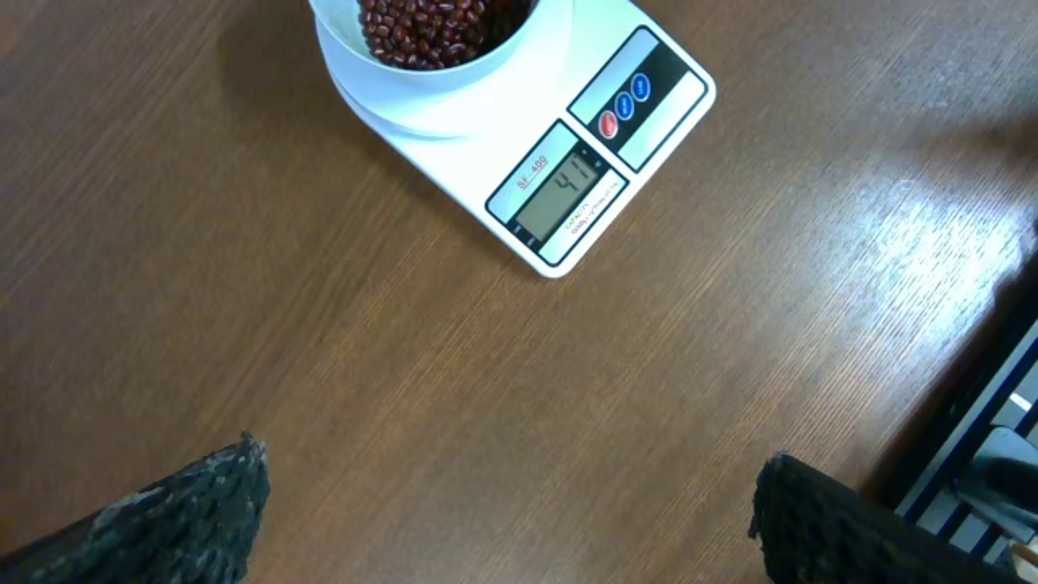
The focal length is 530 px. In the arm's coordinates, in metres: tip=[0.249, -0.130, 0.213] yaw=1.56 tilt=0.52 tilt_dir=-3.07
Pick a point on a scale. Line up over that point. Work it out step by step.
Scale: pixel (542, 143)
Where the gripper would land: (535, 371)
Gap right in the picture ≈ 0.004 m
Gap up in the picture ≈ 0.132 m
Picture right, in the arm's axes = (cos(yaw), sin(yaw)) = (cos(1.56), sin(1.56)) = (0.011, 1.000)
Picture up, in the arm's axes = (-sin(yaw), cos(yaw)) = (-1.000, 0.011)
Move = gap right × picture right + gap up × picture up = 0.004 × (0.011, 1.000) + 0.132 × (-1.000, 0.011) = (-0.132, 0.005) m
New position = tip + move = (0.249, -0.130) + (-0.132, 0.005) = (0.117, -0.125) m
Distance to move = √((-0.132)² + 0.005²) = 0.132 m
Already lined up (within 0.02 m)? 0.132 ≥ 0.02, so no
